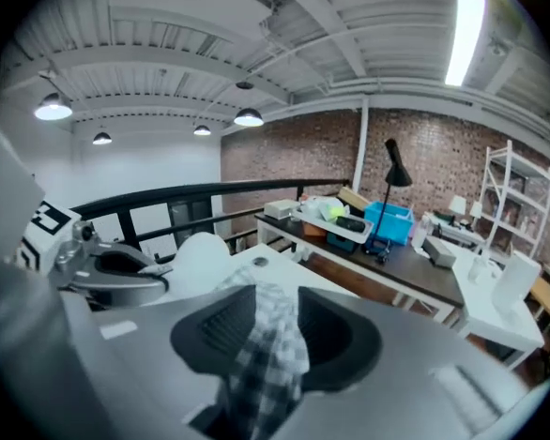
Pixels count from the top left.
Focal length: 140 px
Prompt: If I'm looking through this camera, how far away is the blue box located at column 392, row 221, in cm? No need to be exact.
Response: It's about 67 cm away.

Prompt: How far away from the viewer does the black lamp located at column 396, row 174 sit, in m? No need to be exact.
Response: Its depth is about 0.49 m.

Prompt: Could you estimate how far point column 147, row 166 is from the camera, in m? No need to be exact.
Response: Point column 147, row 166 sits about 3.84 m away.

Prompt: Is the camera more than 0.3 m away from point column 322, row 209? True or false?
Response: true

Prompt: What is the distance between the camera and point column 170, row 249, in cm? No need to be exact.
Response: Its depth is about 466 cm.

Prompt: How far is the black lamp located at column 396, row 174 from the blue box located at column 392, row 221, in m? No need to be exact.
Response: I'd say 0.31 m.

